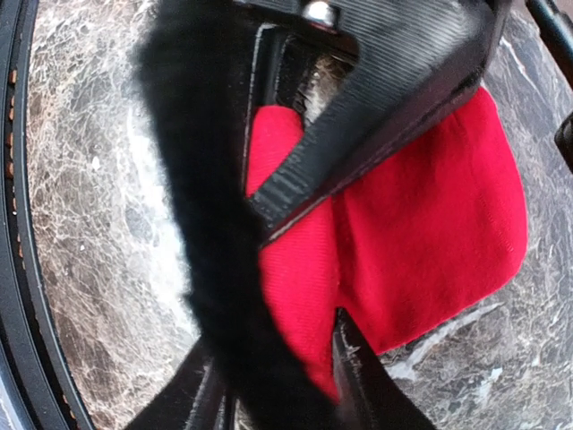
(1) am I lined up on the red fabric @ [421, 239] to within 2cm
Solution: no
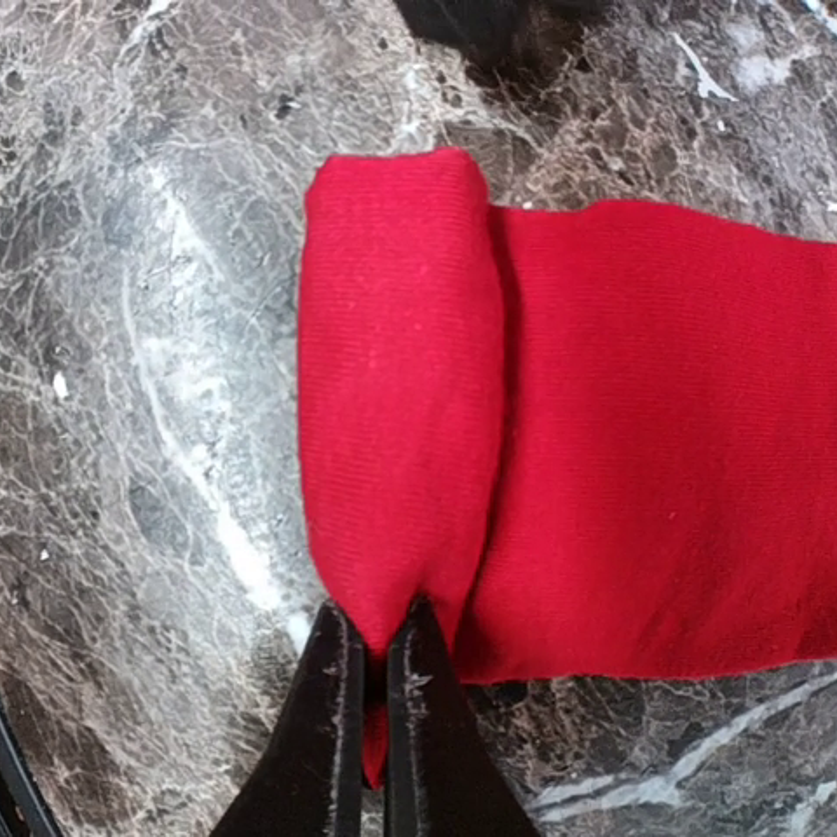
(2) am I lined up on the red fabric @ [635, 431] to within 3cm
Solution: no
